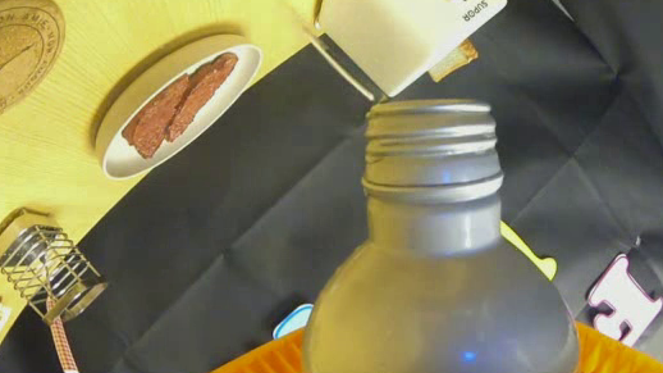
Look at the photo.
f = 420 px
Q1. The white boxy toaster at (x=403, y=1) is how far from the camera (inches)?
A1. 13.5 inches

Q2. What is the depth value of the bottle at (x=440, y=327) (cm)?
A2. 7.4 centimetres

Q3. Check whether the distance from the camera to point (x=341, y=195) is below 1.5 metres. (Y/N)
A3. Y

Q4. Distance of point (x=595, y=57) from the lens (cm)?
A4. 80.7 centimetres

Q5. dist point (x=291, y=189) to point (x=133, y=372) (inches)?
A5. 19.1 inches

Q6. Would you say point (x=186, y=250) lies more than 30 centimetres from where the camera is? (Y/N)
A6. Y

